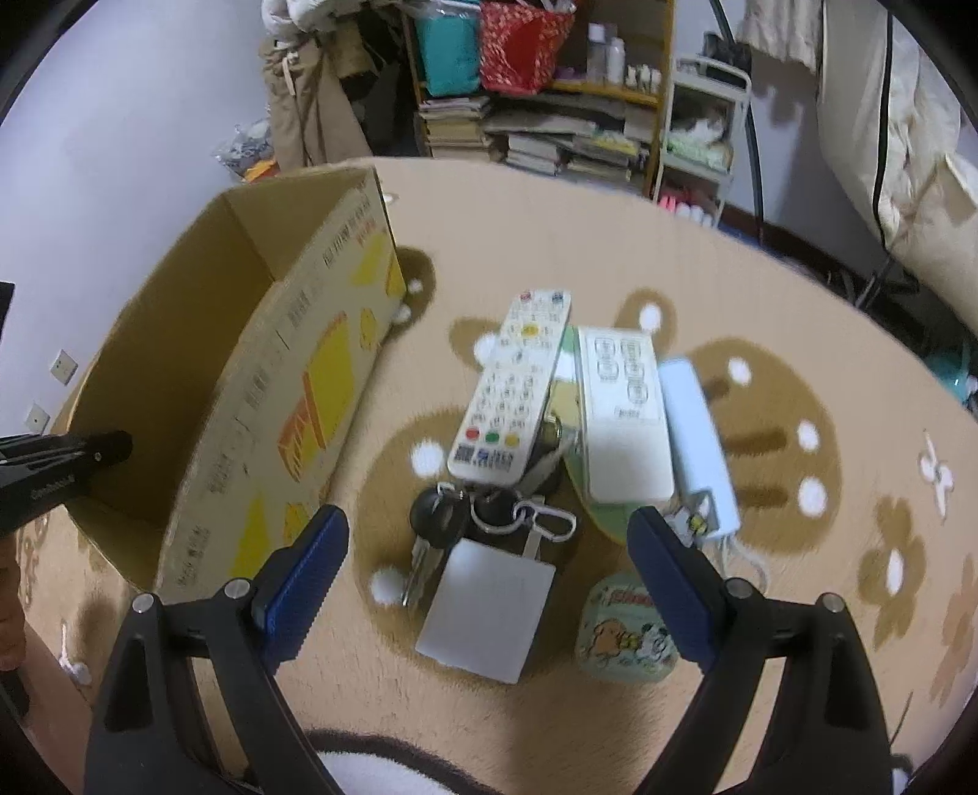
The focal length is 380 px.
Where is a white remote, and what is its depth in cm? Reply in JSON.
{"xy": [494, 440], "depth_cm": 19.8}
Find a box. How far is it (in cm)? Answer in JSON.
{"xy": [276, 260], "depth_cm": 26.9}
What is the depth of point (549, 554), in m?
0.187
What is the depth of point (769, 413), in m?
0.207
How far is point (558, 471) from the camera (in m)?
0.205
